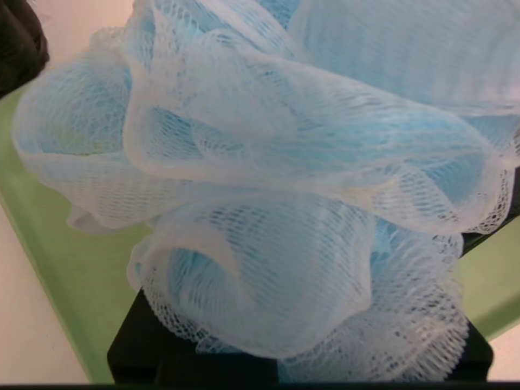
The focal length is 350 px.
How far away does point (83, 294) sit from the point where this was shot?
Point (83, 294) appears at a camera distance of 20.8cm.

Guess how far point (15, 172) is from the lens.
The camera sees point (15, 172) at a depth of 21.5cm.

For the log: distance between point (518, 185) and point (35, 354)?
The 3D distance between point (518, 185) and point (35, 354) comes to 29.0cm.

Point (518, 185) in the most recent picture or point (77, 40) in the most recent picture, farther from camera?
From the camera's viewpoint, the farther of point (518, 185) in the most recent picture and point (77, 40) in the most recent picture is point (77, 40) in the most recent picture.

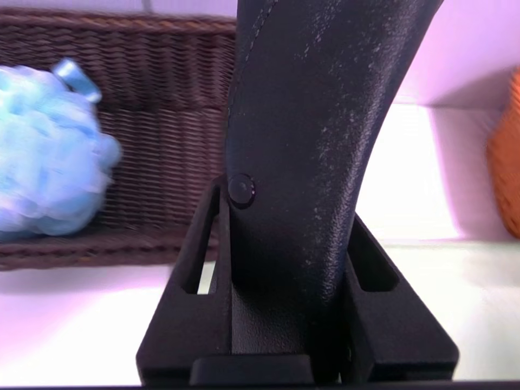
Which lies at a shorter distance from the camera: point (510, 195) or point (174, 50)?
Between point (510, 195) and point (174, 50), the one closer to the camera is point (174, 50).

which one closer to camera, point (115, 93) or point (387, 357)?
Depth-wise, of point (115, 93) and point (387, 357), the nearer is point (387, 357).

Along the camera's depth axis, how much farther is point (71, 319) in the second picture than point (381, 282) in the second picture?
Along the depth axis, point (71, 319) in the second picture lies beyond point (381, 282) in the second picture by 21.2cm.

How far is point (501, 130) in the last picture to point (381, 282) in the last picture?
A string stretched from point (501, 130) in the last picture to point (381, 282) in the last picture would measure 37.7cm.

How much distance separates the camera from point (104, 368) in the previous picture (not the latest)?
The estimated depth of point (104, 368) in the previous picture (not the latest) from the camera is 20.4cm.

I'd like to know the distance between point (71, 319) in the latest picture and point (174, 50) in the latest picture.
The distance from point (71, 319) in the latest picture to point (174, 50) in the latest picture is 25.4cm.

